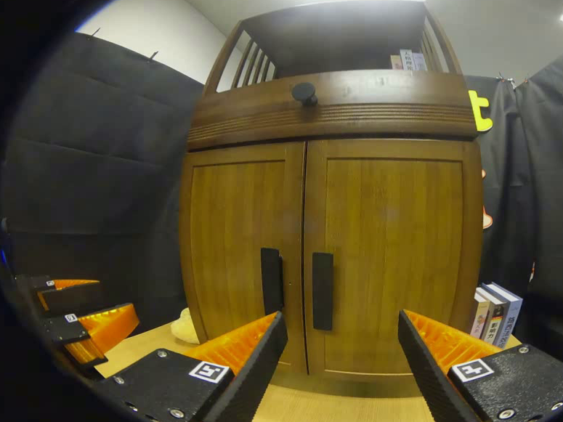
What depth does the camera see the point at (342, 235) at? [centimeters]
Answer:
Approximately 33 cm.
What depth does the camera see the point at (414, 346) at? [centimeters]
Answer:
Approximately 9 cm.
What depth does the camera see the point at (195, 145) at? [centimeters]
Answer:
Approximately 45 cm.
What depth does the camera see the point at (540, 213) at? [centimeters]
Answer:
Approximately 45 cm.
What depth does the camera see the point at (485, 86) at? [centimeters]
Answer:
Approximately 70 cm.
